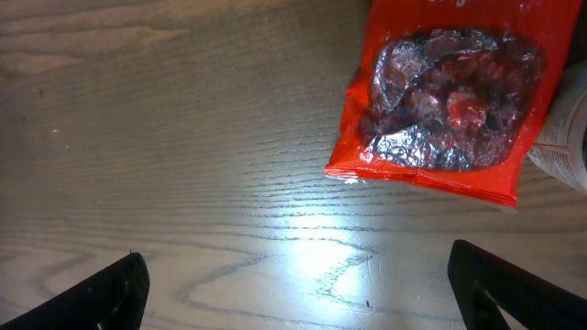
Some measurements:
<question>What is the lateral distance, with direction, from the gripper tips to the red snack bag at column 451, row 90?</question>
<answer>Right: 8.1 cm</answer>
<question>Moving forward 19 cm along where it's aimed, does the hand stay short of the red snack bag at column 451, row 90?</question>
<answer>No</answer>
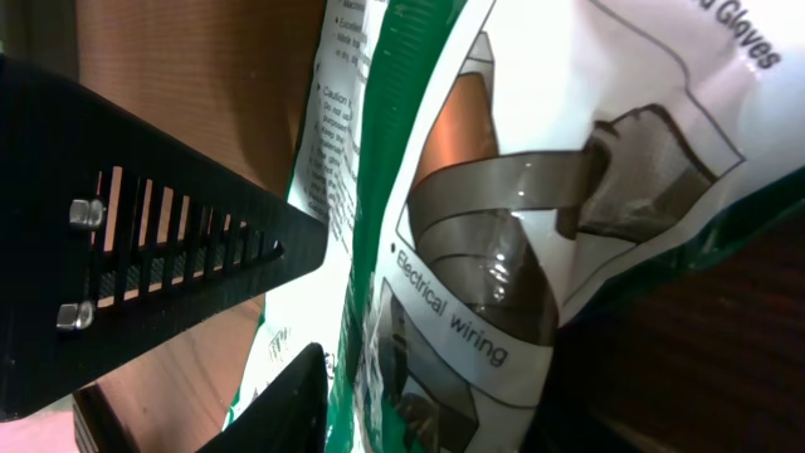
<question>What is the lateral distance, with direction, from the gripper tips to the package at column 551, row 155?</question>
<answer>Right: 2.4 cm</answer>
